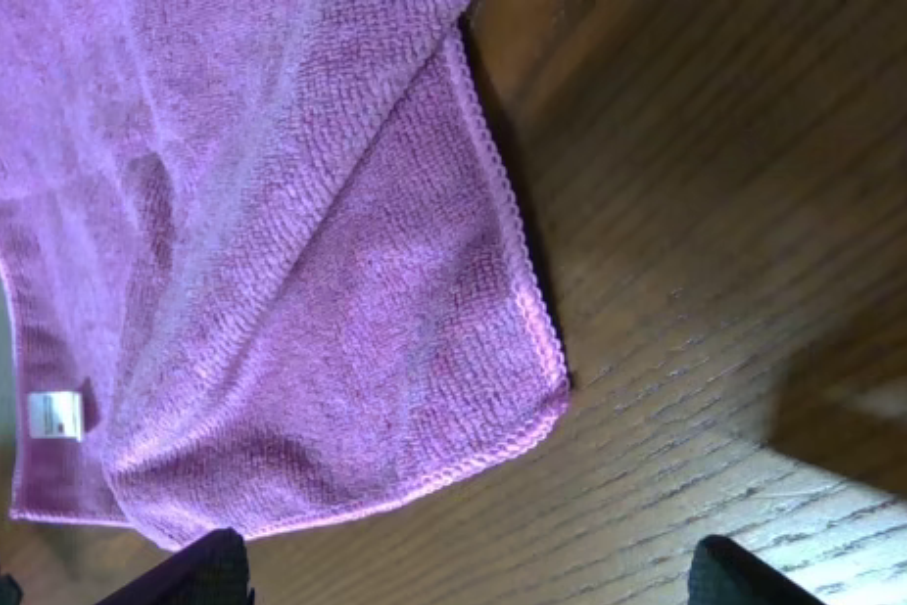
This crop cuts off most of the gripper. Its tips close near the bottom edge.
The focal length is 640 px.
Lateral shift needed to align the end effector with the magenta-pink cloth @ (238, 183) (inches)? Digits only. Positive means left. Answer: 2.2
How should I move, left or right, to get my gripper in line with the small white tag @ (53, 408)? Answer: left
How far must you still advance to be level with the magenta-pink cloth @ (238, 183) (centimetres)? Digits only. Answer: 8.3
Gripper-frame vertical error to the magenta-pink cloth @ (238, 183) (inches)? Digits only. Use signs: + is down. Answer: -1.7
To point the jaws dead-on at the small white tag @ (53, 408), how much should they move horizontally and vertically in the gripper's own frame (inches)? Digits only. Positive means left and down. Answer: [7.0, 2.5]
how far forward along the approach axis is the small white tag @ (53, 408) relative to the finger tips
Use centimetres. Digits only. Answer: 16.2
